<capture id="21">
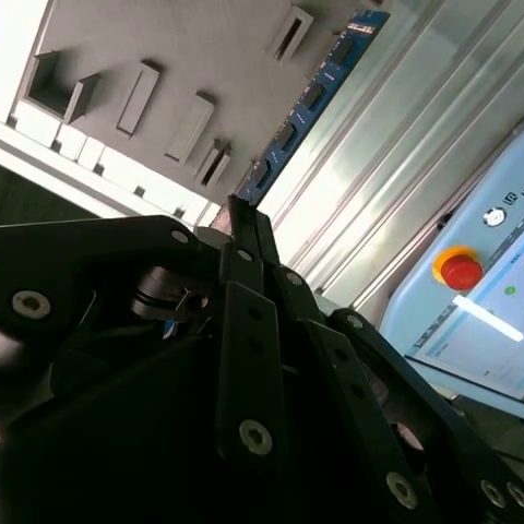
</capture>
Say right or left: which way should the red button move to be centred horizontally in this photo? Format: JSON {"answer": "left"}
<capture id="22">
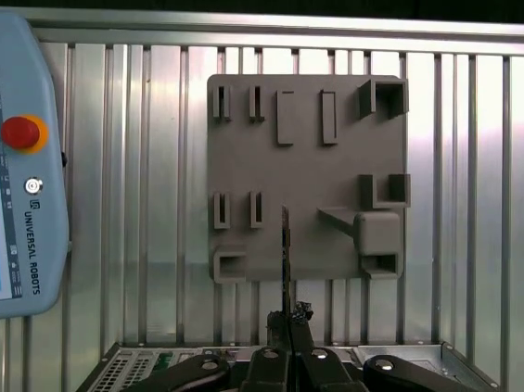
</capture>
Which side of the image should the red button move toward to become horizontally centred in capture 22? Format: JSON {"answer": "right"}
